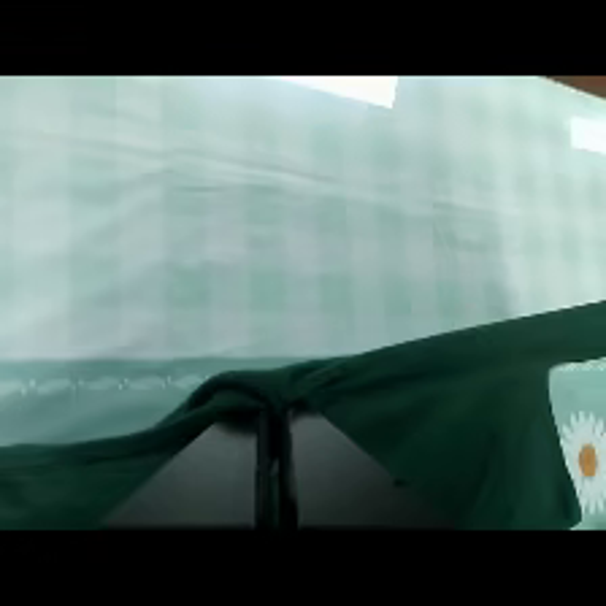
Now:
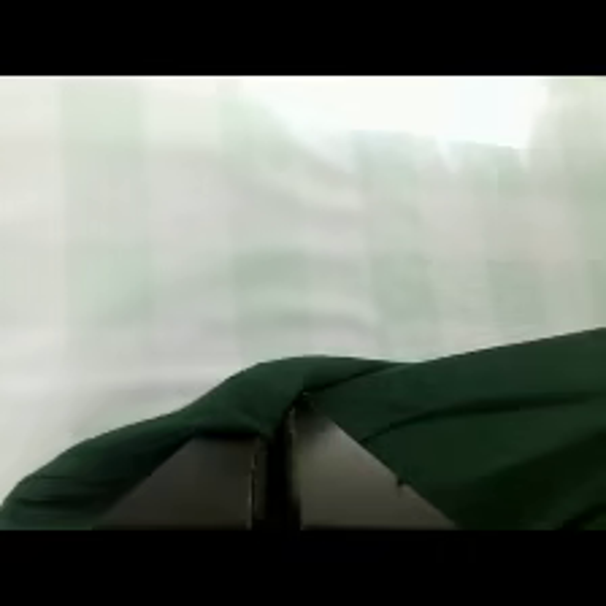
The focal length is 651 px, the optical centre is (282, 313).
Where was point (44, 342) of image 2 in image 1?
out of view
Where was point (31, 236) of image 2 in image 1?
out of view
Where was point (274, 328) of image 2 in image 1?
[101, 115]
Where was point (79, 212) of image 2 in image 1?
out of view
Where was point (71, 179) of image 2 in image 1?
out of view
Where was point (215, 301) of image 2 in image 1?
[63, 90]
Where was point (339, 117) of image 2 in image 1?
out of view
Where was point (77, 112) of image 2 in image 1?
out of view
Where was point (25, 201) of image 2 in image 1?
out of view
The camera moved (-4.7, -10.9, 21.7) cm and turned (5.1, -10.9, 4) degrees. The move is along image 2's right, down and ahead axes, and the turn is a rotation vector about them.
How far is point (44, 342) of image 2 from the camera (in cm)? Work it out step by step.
Match in image 1: out of view, so can't triangulate
Estimated depth ~ 28.1 cm
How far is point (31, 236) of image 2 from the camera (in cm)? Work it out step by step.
Match in image 1: out of view, so can't triangulate
Estimated depth ~ 29.0 cm
